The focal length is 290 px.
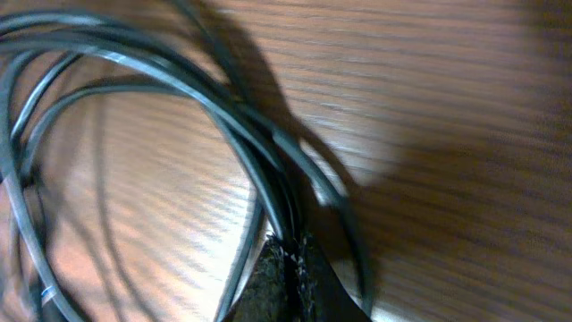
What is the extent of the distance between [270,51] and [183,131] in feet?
0.153

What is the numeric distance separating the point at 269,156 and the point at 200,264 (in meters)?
0.058

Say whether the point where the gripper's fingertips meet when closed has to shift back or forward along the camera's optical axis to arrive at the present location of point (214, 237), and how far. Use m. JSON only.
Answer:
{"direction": "forward", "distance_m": 0.019}

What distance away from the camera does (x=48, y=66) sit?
0.140 metres

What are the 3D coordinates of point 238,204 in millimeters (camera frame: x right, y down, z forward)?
(-17, 17, 108)

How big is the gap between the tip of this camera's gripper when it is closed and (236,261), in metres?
0.024

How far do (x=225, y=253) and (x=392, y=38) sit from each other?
0.094 m

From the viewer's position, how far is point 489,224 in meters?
0.077

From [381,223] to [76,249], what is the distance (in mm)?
154

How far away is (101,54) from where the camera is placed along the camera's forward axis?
112 mm

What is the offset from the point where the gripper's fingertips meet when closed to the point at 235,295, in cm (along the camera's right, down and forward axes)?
(-1.8, 1.7, 1.6)

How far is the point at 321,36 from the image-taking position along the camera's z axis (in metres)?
0.090

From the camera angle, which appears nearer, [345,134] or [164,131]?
[345,134]

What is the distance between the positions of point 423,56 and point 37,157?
18.9 centimetres

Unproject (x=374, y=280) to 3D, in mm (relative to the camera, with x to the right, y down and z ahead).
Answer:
(29, 38, 91)

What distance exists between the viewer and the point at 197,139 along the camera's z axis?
113mm

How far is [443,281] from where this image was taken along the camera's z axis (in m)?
0.083

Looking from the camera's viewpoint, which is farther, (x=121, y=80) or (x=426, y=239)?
(x=121, y=80)

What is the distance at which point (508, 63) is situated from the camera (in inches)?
2.85

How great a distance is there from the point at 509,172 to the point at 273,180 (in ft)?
0.215

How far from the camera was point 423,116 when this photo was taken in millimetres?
81

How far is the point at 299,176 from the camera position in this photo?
0.315 ft

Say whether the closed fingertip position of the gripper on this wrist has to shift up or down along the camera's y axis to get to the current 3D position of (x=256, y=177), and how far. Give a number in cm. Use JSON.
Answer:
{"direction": "up", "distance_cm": 2.9}

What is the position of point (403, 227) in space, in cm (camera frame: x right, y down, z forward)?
(3.6, 2.0, 8.6)

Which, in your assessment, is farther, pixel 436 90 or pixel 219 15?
pixel 219 15

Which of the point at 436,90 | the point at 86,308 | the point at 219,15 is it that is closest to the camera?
the point at 436,90

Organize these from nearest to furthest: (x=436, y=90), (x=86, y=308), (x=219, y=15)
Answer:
(x=436, y=90) < (x=219, y=15) < (x=86, y=308)
